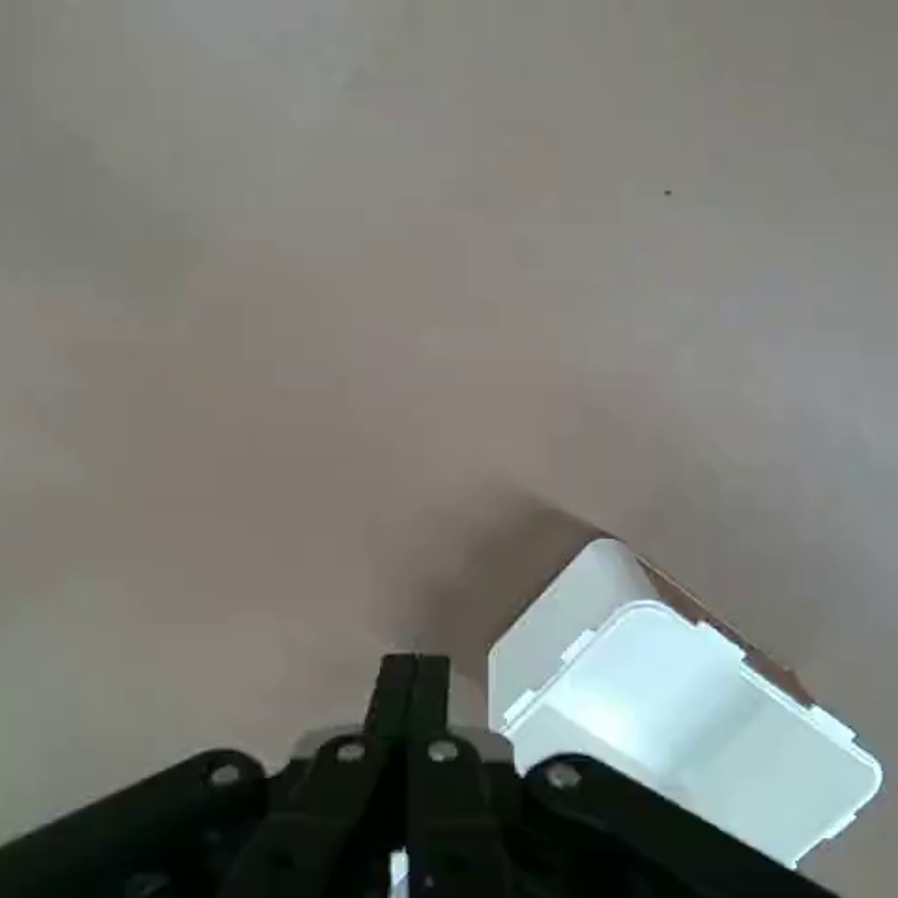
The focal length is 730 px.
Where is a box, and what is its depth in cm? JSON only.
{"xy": [680, 708], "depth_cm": 54.1}
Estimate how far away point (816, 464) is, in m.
0.488
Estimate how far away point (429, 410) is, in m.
0.470
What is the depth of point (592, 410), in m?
0.472
